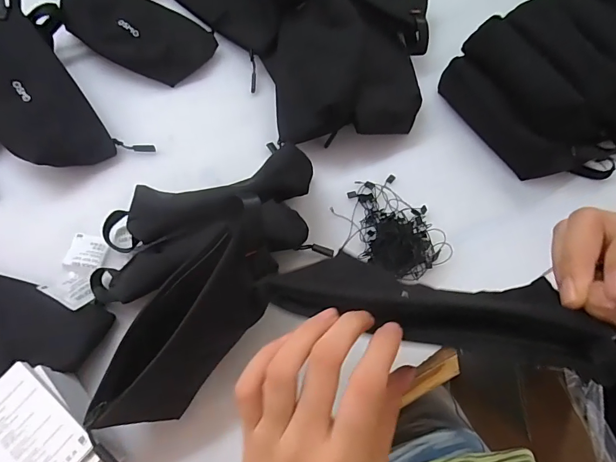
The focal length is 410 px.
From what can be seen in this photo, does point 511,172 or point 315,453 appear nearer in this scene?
point 315,453

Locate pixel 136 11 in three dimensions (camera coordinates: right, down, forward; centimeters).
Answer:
(-21.0, -26.9, 50.0)

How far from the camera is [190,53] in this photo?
490 millimetres

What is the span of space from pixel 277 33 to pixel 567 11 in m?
0.332

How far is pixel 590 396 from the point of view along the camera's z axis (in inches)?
21.15

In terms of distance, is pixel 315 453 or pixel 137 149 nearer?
pixel 315 453

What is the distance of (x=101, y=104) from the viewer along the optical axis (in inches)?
18.44

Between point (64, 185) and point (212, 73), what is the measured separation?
0.714 ft

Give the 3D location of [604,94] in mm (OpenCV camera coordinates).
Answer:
(307, -141, 426)

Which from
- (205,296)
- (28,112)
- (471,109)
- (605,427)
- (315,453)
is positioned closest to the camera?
(315,453)

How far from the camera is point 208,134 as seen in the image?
48.2 cm

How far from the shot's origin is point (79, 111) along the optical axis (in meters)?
0.452

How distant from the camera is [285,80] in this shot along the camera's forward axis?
1.529 ft

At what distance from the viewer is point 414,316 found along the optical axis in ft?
0.746

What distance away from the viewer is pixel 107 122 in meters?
0.464

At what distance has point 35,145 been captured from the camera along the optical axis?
0.416m

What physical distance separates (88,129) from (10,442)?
309mm

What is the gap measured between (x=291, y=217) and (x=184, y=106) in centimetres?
22.5

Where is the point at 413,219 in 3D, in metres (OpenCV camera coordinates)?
(0.115, -0.012, 0.443)

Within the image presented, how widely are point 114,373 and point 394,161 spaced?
0.357 metres

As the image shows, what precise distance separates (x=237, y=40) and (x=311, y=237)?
10.62 inches

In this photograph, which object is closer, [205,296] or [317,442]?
[317,442]

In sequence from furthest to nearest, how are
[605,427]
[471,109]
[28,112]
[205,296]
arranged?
[605,427]
[471,109]
[28,112]
[205,296]
